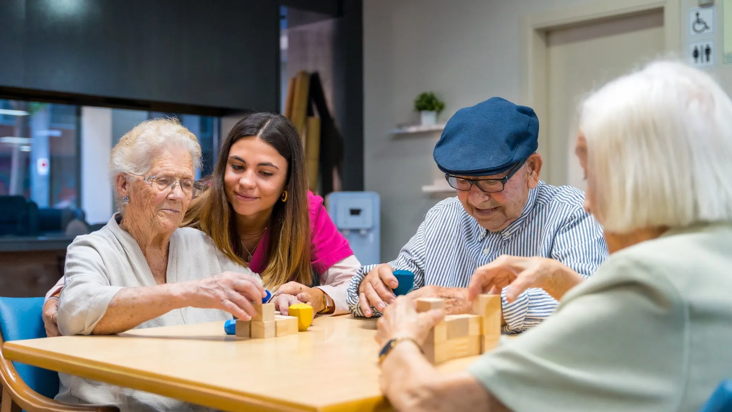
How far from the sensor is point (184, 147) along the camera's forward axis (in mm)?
2184

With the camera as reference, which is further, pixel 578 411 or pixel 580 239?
pixel 580 239

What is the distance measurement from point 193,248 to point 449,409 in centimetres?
137

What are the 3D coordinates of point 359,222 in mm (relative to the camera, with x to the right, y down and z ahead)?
(-52, 128, 5320)

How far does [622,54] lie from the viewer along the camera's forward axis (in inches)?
173

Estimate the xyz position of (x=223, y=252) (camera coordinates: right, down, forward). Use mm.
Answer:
(-469, 154, 2260)

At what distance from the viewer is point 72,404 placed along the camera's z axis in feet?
5.58

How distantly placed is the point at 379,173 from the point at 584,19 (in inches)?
80.9

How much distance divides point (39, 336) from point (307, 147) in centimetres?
375

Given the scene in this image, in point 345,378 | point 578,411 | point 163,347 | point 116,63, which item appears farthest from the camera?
point 116,63

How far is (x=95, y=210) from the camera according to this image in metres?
4.61

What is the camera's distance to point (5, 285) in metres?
4.04

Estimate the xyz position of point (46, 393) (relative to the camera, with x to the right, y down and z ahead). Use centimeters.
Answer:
(-94, 55, 202)

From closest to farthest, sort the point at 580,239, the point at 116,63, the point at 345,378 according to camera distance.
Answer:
1. the point at 345,378
2. the point at 580,239
3. the point at 116,63

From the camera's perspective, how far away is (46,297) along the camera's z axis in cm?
209

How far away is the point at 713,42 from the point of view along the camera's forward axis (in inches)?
155

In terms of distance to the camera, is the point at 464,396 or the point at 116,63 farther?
the point at 116,63

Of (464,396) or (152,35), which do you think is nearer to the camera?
(464,396)

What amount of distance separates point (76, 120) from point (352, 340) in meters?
3.56

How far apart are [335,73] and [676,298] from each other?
5.05m

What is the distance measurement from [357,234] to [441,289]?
144 inches

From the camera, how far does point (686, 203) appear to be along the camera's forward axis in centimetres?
102

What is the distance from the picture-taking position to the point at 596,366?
3.16 ft
